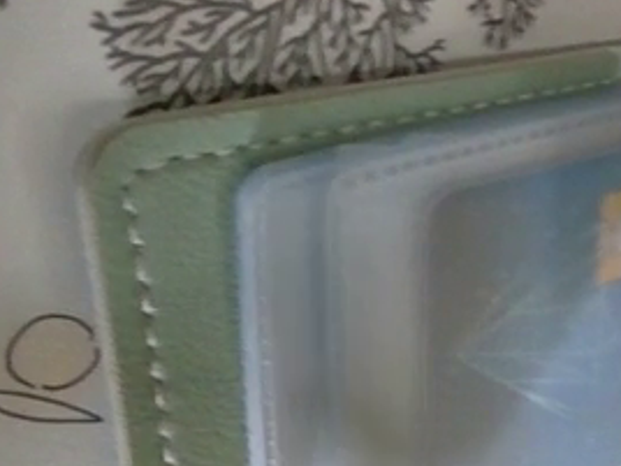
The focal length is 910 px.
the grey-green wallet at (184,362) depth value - 8.6 cm
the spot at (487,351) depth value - 10.1 cm
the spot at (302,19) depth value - 8.2 cm
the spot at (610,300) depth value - 10.8 cm
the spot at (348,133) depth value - 8.7 cm
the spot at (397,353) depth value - 9.6 cm
